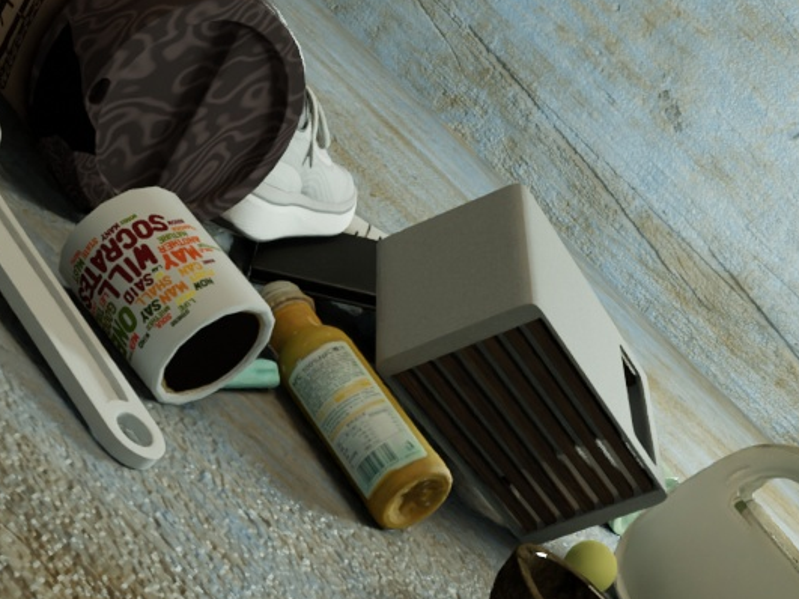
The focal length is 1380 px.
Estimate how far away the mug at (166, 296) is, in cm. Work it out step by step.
Edges: (96, 206), (235, 378)
Real span: about 11.9 cm
Span in pixels = sqrt((235 - 96)^2 + (378 - 206)^2) = 221 px
Distance = focal length * real span / span in pixels = 1380 * 11.9 / 221 = 74.3 cm
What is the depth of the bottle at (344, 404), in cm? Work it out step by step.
Edges: (269, 282), (428, 516)
Real span: about 17.7 cm
Span in pixels = sqrt((428 - 269)^2 + (516 - 282)^2) = 283 px
Distance = focal length * real span / span in pixels = 1380 * 17.7 / 283 = 86.3 cm
